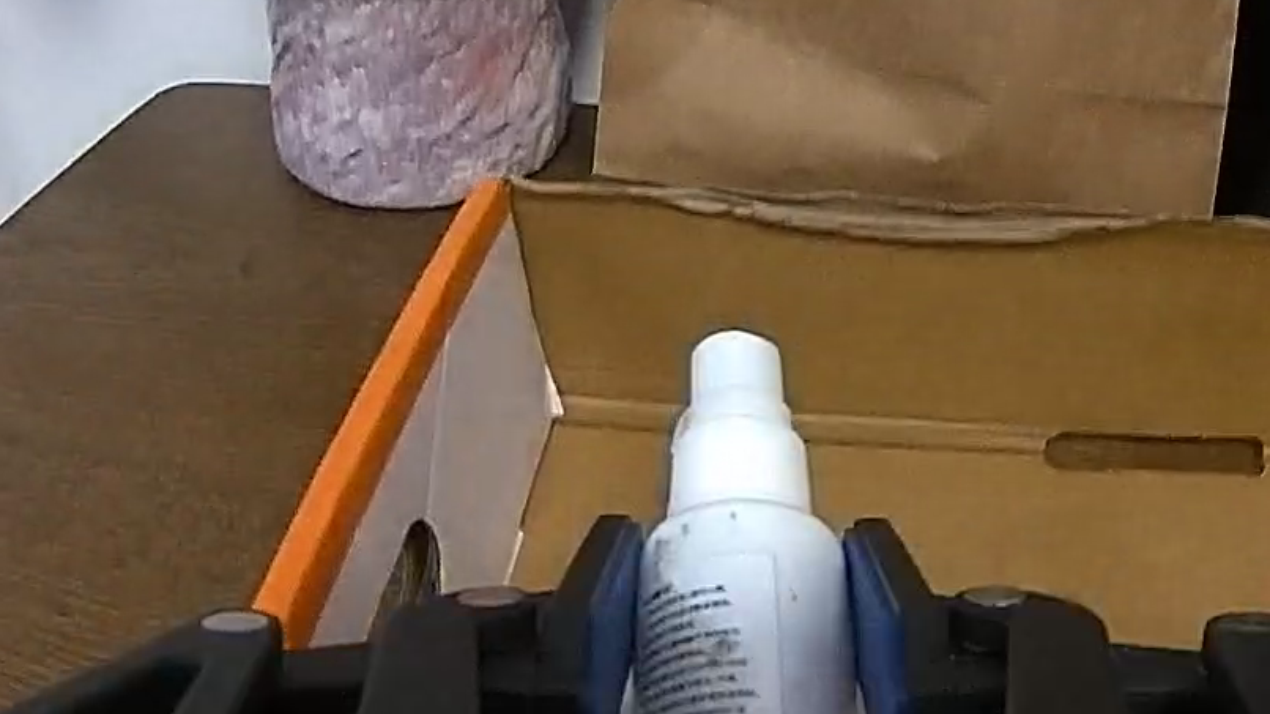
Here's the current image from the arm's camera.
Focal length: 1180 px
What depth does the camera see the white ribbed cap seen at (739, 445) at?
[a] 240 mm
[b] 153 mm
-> b
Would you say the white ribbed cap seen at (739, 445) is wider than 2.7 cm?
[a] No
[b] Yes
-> a
